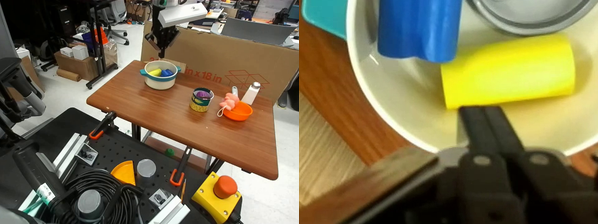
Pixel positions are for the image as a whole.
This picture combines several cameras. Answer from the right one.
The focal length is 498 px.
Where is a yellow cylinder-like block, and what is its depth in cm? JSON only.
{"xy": [511, 71], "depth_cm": 23.2}
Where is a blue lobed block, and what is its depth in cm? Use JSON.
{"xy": [419, 11], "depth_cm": 21.3}
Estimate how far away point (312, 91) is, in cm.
28.1
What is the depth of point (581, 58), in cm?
24.4
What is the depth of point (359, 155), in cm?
29.7
